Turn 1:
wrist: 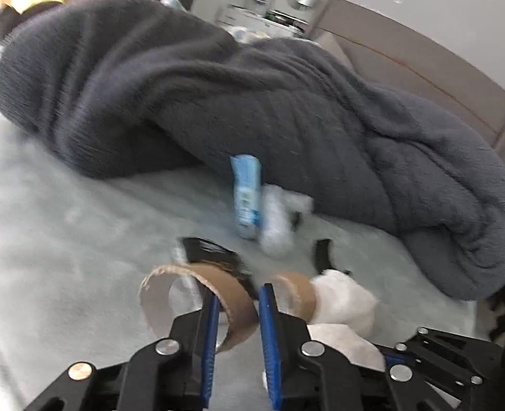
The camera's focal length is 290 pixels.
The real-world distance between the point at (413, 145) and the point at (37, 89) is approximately 20 inches.
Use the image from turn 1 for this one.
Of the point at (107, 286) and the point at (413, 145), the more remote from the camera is the point at (413, 145).
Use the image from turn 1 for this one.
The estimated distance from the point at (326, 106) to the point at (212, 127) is 8 inches.
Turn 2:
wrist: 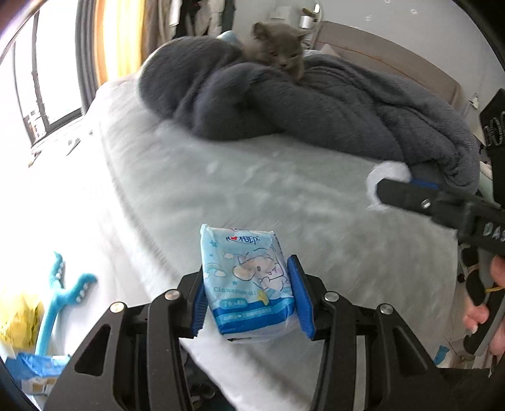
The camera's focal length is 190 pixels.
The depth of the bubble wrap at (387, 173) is 4 inches.
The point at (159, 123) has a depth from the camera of 13 inches.
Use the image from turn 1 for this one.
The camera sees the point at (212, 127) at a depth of 11 inches.
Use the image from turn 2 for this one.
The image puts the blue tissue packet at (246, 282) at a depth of 4 inches.
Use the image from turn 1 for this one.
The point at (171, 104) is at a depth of 10 inches.
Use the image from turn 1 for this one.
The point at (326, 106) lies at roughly 16 inches from the camera.
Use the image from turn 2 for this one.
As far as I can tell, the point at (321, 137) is 12 inches from the camera.
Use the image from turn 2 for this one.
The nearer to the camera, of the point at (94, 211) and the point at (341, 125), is the point at (94, 211).
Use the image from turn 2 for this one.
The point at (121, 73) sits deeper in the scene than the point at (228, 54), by 32 inches.
